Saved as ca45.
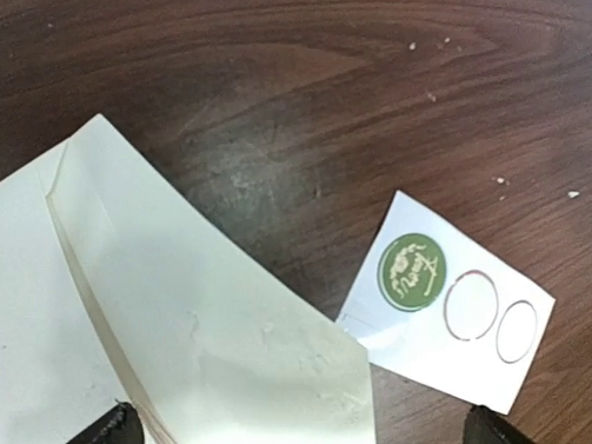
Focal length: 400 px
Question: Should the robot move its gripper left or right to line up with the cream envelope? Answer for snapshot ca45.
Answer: Left

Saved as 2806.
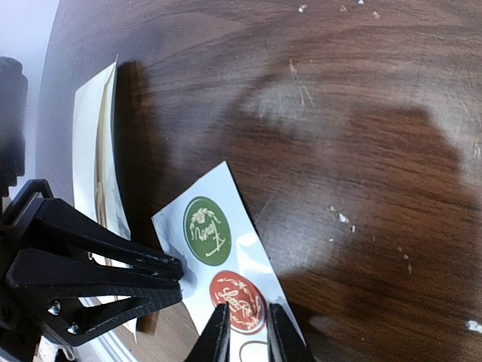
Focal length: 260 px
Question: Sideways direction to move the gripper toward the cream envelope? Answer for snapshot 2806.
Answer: Left

